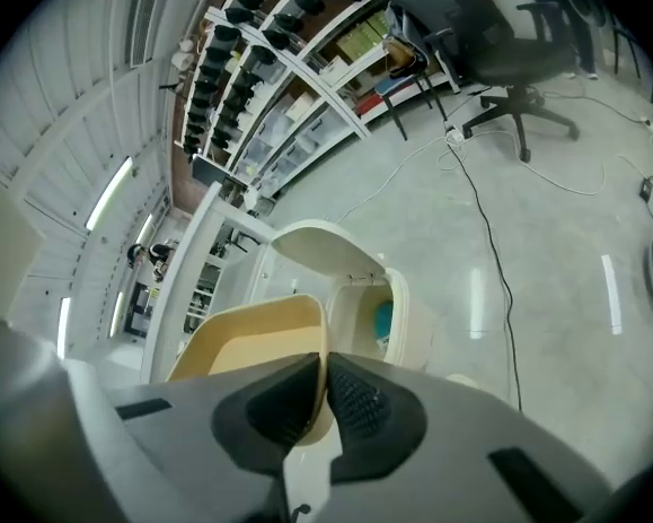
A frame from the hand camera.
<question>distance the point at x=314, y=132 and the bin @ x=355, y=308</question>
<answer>It comes to 197.5cm.</answer>
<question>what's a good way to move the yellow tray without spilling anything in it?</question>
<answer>grip the rim firmly and keep it level</answer>
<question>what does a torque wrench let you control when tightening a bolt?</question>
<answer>how much turning force is applied</answer>
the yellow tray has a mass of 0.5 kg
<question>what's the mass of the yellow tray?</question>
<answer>0.5 kg</answer>
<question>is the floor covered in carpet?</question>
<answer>no, it's bare and smooth</answer>
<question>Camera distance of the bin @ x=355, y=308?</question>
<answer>The depth is 52.7cm.</answer>
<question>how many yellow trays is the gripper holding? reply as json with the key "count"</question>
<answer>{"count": 1}</answer>
